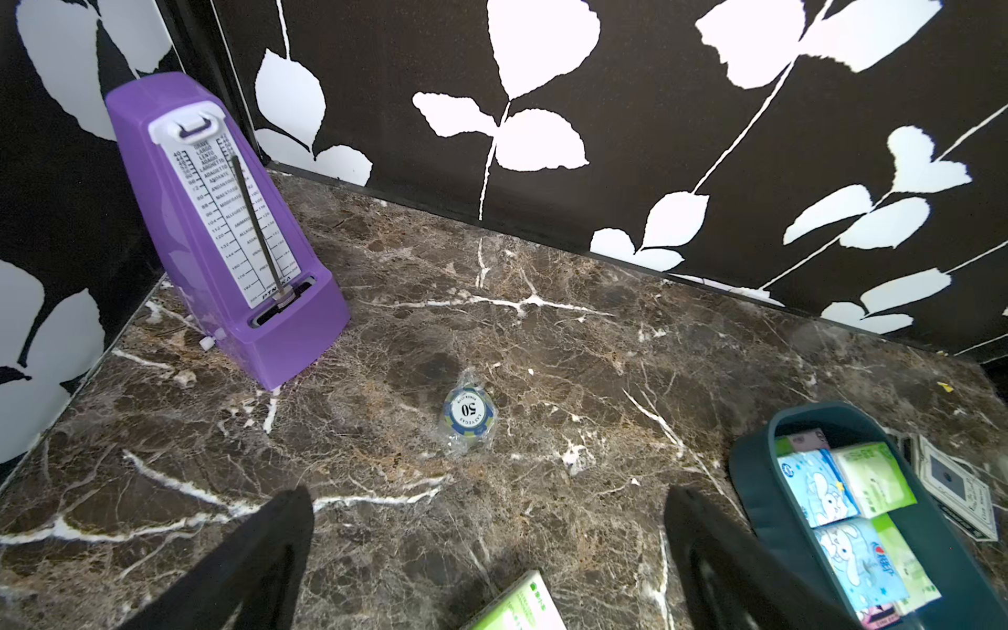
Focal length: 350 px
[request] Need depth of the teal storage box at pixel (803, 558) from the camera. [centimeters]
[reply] 28.9
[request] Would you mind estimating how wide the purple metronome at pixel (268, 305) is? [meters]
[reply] 0.089
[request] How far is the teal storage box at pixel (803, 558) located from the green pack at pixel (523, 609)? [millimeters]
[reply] 239
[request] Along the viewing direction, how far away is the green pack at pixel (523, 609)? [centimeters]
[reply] 24.0
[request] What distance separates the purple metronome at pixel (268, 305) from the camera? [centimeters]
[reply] 26.0
